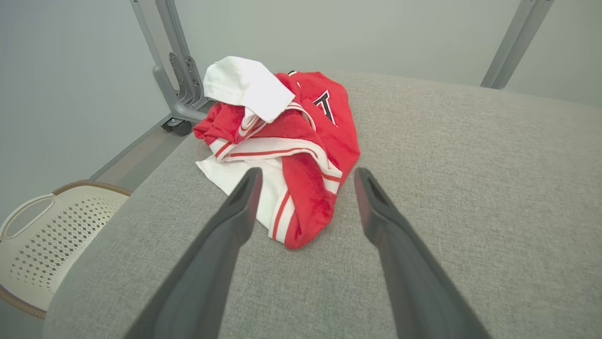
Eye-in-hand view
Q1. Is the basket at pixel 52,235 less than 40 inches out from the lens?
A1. Yes.

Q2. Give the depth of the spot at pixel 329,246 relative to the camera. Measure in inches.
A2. 7.0 inches.

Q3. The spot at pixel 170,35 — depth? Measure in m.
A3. 0.761 meters.

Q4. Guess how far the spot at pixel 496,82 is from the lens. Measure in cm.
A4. 62.7 centimeters.

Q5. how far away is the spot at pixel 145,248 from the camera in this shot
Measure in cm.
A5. 19.0 centimeters.

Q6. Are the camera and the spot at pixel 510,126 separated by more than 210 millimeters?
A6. Yes.

